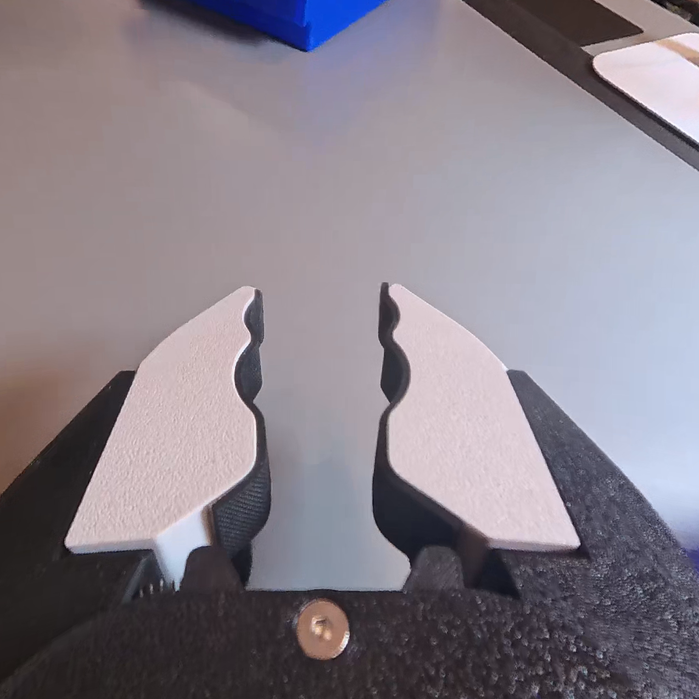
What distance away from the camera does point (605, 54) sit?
14.45 inches

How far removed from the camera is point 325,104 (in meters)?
0.293

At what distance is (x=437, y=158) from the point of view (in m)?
0.279

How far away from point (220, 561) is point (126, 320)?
16.4 cm

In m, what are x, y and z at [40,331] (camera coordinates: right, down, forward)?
(-0.137, -0.009, 0.185)

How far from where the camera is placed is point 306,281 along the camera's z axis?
217 mm

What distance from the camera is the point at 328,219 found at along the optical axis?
24.0 cm

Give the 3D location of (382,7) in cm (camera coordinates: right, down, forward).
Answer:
(2.8, -30.6, 37.4)

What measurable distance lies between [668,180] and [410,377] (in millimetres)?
304

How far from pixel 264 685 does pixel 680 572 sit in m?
0.055

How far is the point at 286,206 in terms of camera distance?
24.1 cm

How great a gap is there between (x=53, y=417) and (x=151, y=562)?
0.140 metres

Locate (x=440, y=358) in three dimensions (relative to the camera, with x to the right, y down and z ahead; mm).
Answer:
(19, 1, 99)

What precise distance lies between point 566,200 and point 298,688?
0.963 ft

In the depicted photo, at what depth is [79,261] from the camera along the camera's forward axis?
205mm

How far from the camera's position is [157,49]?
0.302 m

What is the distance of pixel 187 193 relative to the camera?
0.236 m
